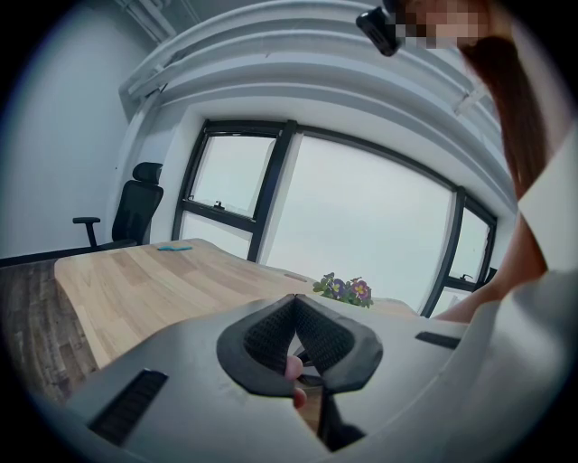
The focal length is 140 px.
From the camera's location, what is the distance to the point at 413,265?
921 mm

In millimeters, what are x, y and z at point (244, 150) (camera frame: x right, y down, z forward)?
(-413, -699, 1056)

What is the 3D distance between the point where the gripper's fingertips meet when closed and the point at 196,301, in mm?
368

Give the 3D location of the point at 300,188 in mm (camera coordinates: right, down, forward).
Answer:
(67, -327, 1033)

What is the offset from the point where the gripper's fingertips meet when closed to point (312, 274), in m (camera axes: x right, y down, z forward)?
(0.163, 0.299, 0.946)

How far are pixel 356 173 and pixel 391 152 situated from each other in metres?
0.354

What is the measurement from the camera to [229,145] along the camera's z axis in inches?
42.36

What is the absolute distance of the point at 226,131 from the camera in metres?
1.036

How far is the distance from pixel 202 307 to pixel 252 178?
0.997m

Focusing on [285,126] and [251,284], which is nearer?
[251,284]

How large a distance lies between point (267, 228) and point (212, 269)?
580 millimetres

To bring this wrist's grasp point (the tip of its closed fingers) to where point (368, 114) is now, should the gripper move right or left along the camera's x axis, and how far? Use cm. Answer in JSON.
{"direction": "right", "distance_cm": 45.1}

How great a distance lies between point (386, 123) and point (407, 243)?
2.988 ft

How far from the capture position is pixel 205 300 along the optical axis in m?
0.328

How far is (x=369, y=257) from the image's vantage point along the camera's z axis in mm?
978

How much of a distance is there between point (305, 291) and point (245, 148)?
3.912 feet

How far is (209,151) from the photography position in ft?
3.672

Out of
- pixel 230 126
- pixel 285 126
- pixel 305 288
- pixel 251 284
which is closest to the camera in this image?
pixel 251 284

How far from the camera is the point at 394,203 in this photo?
3.027 feet

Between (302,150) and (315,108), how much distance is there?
0.340 m

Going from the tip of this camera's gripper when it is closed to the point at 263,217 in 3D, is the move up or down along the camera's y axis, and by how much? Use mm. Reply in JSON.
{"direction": "up", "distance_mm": 149}

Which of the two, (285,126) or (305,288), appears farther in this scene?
(285,126)

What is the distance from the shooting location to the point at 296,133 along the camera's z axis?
973mm

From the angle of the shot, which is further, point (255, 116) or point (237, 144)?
point (237, 144)

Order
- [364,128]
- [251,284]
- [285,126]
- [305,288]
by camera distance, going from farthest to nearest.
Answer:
[285,126] → [364,128] → [305,288] → [251,284]

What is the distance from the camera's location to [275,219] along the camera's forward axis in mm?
1067

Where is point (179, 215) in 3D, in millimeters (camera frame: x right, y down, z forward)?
(-1132, -150, 1144)
